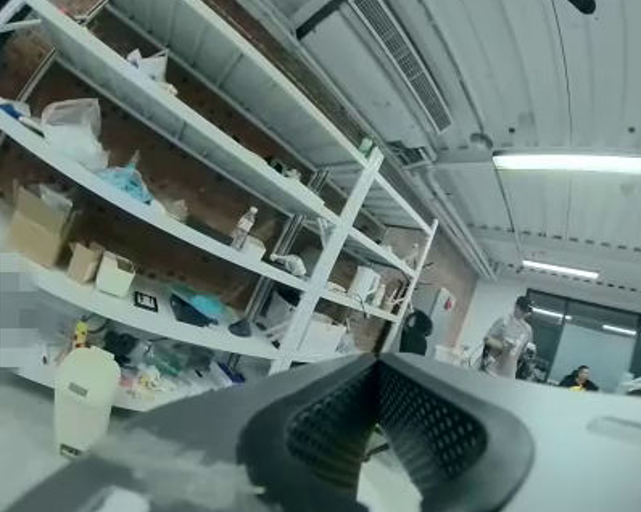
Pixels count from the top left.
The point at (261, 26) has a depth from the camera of 1.38 m.
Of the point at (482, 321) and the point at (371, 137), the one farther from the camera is the point at (482, 321).
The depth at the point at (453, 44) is 1.10 m.
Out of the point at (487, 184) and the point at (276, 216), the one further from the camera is the point at (487, 184).
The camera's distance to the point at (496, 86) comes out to 1.26 m.
